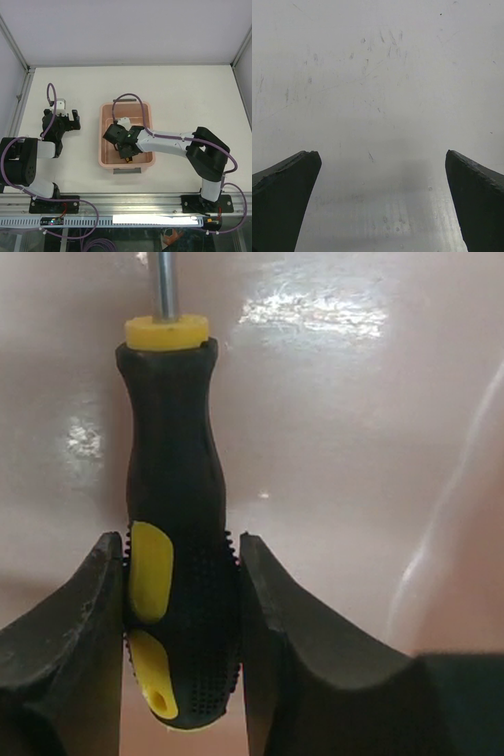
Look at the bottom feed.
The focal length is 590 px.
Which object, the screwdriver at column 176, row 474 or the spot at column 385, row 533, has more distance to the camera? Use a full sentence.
Of the screwdriver at column 176, row 474 and the spot at column 385, row 533, the one sitting further away is the spot at column 385, row 533.
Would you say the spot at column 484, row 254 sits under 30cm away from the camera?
Yes.
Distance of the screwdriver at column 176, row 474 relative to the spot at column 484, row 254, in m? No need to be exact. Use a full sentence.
In the real scene, the spot at column 484, row 254 and the screwdriver at column 176, row 474 are separated by 0.09m, point to point.
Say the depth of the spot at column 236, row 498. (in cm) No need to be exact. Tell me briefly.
The depth of the spot at column 236, row 498 is 17cm.
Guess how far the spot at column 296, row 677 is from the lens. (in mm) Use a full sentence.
The spot at column 296, row 677 is at a depth of 67mm.
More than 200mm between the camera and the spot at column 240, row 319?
No.
